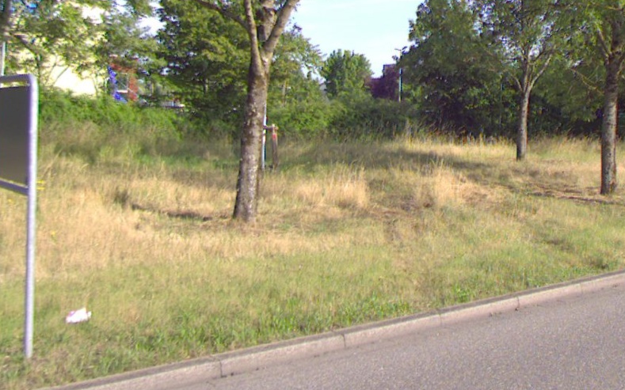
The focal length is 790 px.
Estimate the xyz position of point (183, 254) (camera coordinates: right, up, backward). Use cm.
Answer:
(-135, -60, -860)

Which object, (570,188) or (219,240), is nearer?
(219,240)

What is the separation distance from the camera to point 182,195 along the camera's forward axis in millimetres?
13799

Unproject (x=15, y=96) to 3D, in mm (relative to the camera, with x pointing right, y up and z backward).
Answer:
(-10045, 3252, -27589)

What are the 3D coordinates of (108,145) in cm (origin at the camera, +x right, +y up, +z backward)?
(-481, 116, -1914)

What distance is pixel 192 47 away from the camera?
30.8 meters

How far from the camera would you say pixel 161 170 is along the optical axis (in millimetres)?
16572

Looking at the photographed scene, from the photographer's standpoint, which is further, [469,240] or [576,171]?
[576,171]

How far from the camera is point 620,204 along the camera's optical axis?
1477cm

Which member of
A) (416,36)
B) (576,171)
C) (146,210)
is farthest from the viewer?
(416,36)

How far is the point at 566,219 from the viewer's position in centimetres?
1201

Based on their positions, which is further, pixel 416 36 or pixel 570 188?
pixel 416 36

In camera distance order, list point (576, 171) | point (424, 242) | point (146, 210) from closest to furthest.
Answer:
point (424, 242) → point (146, 210) → point (576, 171)

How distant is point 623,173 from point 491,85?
62.2 feet

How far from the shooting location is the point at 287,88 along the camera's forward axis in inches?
1360

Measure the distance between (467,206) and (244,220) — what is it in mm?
4174

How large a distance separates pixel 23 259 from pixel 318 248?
3.21 metres

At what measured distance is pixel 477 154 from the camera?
23.1m

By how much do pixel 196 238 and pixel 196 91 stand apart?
22.6 m

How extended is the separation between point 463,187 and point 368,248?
8.42 m

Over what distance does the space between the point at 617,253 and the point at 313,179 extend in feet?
25.1

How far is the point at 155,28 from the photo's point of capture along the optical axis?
3193cm

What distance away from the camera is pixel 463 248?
9.15 meters
